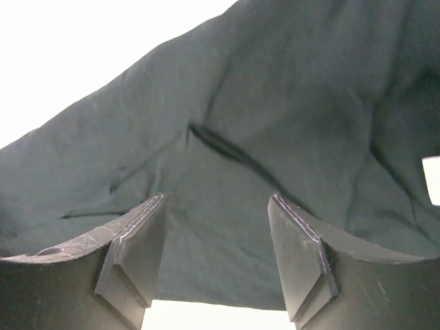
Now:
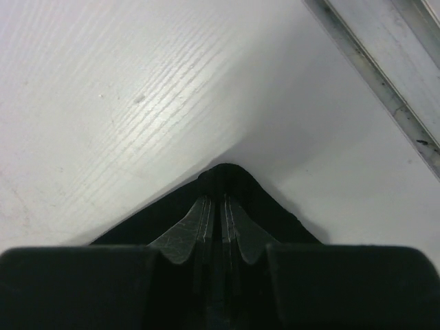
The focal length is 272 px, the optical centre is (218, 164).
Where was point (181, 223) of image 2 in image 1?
on the gripper
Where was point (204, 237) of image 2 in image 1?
on the gripper
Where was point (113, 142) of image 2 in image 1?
out of view
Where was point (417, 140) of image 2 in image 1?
out of view
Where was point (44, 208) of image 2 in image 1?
out of view
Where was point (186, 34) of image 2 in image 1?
out of view
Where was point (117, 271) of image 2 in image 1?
on the gripper
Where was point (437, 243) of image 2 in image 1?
out of view
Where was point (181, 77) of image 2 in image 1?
out of view
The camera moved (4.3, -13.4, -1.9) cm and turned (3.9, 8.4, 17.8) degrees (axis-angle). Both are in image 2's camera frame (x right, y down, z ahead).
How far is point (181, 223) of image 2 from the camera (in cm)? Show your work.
In image 1: it moves with the camera, so can't triangulate
Estimated depth ≈ 10.0 cm
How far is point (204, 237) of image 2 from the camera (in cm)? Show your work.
In image 1: it moves with the camera, so can't triangulate
Estimated depth ≈ 8.7 cm
